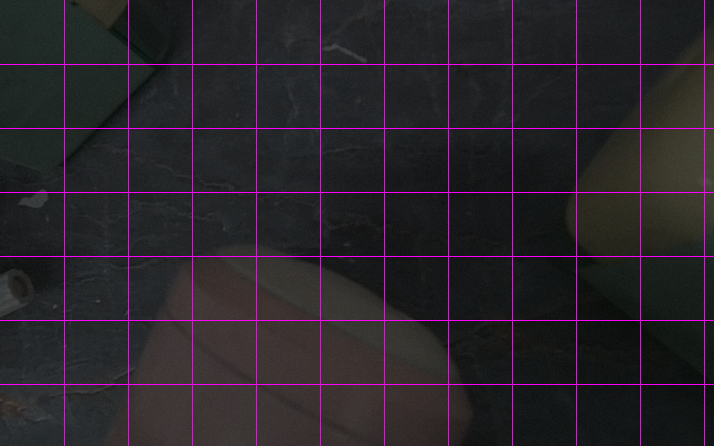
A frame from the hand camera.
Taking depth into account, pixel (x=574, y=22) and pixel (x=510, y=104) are 0.027 m apart.
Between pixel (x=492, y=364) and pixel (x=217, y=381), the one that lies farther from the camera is pixel (x=492, y=364).
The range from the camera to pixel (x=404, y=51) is 0.168 m.
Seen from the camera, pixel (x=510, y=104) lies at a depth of 0.162 m.
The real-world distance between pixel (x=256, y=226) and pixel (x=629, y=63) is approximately 0.114 m.
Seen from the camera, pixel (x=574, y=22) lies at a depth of 0.162 m.
